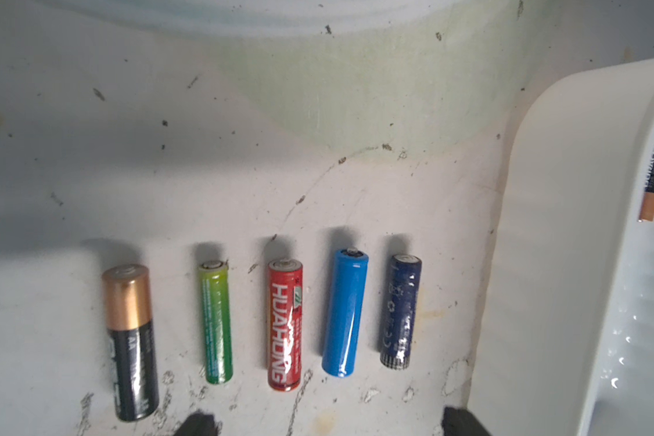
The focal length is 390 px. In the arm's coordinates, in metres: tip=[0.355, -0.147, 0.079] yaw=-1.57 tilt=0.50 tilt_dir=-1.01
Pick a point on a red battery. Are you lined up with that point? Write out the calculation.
Red battery: at (284, 271)
Where the gripper would land: (264, 302)
Gap right in the picture ≈ 0.007 m
Gap up in the picture ≈ 0.012 m
Picture right, in the arm's axes = (cos(yaw), sin(yaw)) = (cos(-1.57), sin(-1.57)) = (0.001, -1.000)
Picture up, in the arm's axes = (-sin(yaw), cos(yaw)) = (1.000, 0.001)
Move = gap right × picture right + gap up × picture up = 0.007 × (0.001, -1.000) + 0.012 × (1.000, 0.001) = (0.012, -0.007) m
Target = tip + move = (0.355, -0.147) + (0.012, -0.007) = (0.367, -0.154) m
Distance to move = √(0.012² + (-0.007)²) = 0.014 m
Lined up (within 0.02 m)? 0.014 < 0.02, so yes
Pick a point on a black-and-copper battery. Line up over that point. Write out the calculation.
Black-and-copper battery: at (125, 278)
Where the gripper would land: (264, 302)
Gap right in the picture ≈ -0.045 m
Gap up in the picture ≈ 0.019 m
Picture right, in the arm's axes = (cos(yaw), sin(yaw)) = (cos(-1.57), sin(-1.57)) = (0.001, -1.000)
Picture up, in the arm's axes = (-sin(yaw), cos(yaw)) = (1.000, 0.001)
Move = gap right × picture right + gap up × picture up = -0.045 × (0.001, -1.000) + 0.019 × (1.000, 0.001) = (0.019, 0.045) m
Target = tip + move = (0.355, -0.147) + (0.019, 0.045) = (0.374, -0.102) m
Distance to move = √(0.019² + 0.045²) = 0.049 m
Lined up before moving (within 0.02 m)? 0.049 ≥ 0.02, so no
